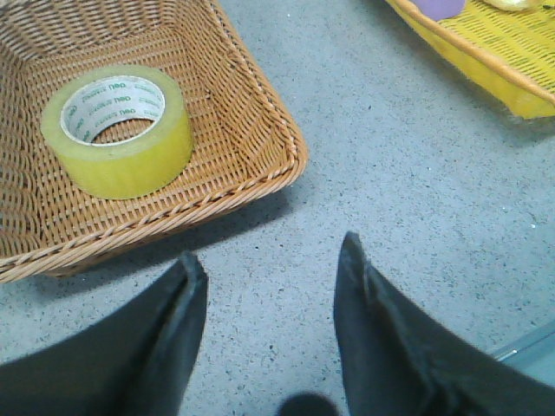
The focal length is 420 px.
What's the distance to point [211, 372] from the camera position? Round it.
Answer: about 28 cm
In the actual world, point [535, 105] is how far from point [461, 336]? Round it.
Answer: about 20 cm
Could you estimate how far point [169, 402] is from the camera? Round it.
Answer: about 9 cm
Not the pixel distance, the real one: how far is point [169, 402] from point [368, 307]? Round it.
Answer: about 5 cm
Guess how far point [206, 328] is from the lens. Round it.
Answer: about 30 cm
If I'm looking through this camera, how far away is point [368, 307]? Round it.
Answer: about 9 cm
In this image, is point [461, 336] over 40 cm away from the camera? Answer yes or no.
Answer: no
